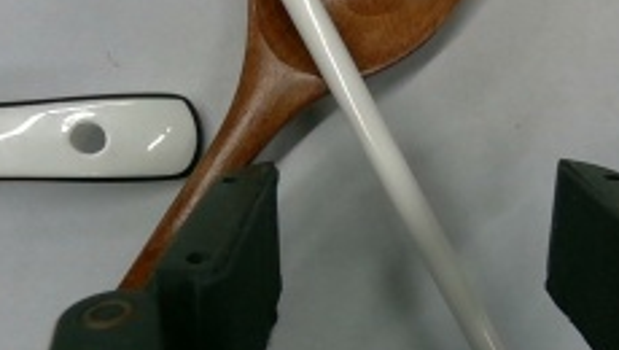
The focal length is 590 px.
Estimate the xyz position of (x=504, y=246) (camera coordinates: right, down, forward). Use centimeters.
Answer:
(4.2, 1.5, 12.3)

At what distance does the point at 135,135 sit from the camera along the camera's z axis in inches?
4.65

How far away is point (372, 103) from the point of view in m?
0.110

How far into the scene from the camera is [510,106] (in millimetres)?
121

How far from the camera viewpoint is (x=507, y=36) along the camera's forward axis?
120mm

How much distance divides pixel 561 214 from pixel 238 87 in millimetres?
63

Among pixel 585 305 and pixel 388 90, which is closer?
pixel 585 305

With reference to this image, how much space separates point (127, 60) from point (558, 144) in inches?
3.63

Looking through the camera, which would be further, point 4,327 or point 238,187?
point 4,327

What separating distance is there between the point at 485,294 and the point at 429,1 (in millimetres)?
63

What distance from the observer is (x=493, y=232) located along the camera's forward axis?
0.402 feet

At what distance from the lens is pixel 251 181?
0.293 ft

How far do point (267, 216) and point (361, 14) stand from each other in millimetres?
46

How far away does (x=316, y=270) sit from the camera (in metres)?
0.125

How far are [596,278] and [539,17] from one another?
0.062m

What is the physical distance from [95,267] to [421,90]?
77 millimetres

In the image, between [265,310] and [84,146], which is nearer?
[265,310]

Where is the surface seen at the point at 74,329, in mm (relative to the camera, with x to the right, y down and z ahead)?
(-24, 16, 64)

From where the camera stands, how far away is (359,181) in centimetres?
12.3

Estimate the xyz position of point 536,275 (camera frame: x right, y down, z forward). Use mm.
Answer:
(49, 22, 123)

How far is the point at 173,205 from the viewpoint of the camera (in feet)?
0.383
